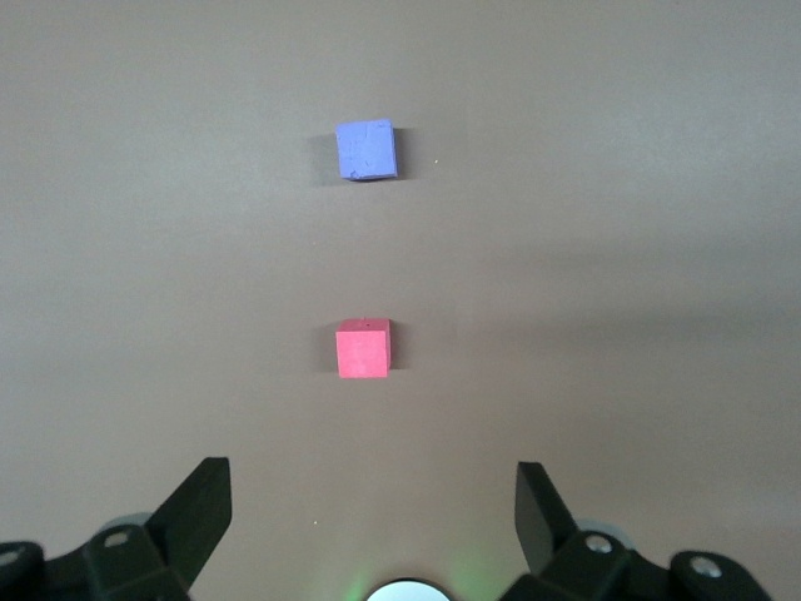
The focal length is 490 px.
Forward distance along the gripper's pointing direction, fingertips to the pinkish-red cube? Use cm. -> Approx. 41.8 cm
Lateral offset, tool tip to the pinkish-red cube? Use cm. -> Left: 3.9 cm
